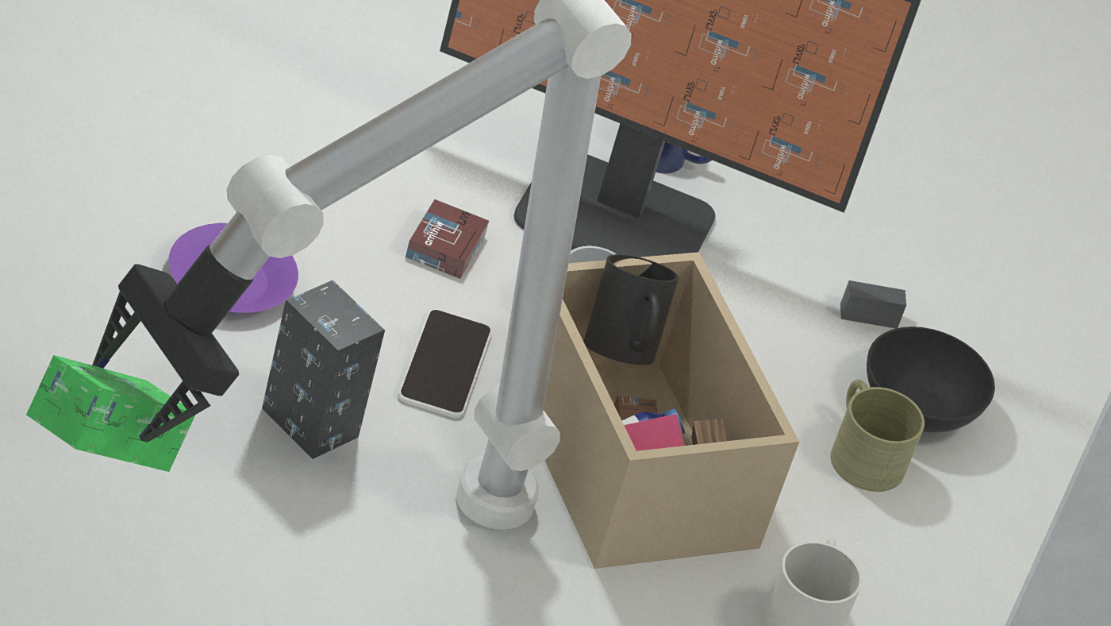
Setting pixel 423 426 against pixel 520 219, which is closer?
pixel 423 426

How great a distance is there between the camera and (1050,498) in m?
3.958

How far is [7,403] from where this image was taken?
3713 mm

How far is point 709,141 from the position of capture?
4031 millimetres

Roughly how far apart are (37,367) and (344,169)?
27.14 inches

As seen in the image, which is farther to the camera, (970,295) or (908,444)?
(970,295)

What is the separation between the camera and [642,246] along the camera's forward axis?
4.113 m

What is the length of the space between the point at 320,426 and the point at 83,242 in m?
0.407

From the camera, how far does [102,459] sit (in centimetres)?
368.2

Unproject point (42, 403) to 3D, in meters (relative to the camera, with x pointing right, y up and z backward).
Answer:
(-0.489, -0.086, -3.270)

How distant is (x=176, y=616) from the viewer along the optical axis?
11.625ft

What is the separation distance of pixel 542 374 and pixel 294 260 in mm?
469

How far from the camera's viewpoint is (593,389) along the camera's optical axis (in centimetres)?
368.3

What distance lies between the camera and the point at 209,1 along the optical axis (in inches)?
169.07

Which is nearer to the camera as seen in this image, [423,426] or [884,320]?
[423,426]

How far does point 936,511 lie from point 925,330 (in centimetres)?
24.8

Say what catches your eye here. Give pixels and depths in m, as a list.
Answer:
- box (105, 413): 3.240 m
- bowl (932, 375): 4.052 m

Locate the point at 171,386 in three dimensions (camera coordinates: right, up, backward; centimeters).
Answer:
(-42.3, -8.1, -378.5)
